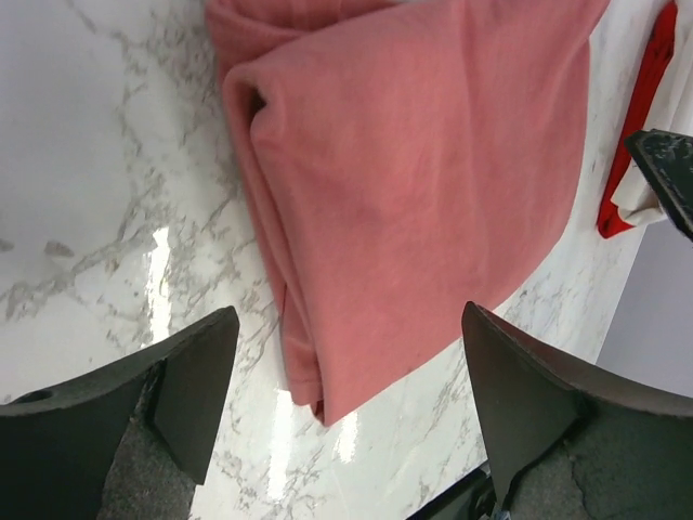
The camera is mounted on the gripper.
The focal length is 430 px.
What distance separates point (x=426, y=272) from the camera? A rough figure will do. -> 24 cm
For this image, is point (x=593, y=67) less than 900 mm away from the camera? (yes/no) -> Yes
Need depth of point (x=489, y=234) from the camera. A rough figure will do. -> 28 cm
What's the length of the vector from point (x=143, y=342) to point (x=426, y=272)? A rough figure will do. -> 15 cm
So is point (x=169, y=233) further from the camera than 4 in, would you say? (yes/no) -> Yes
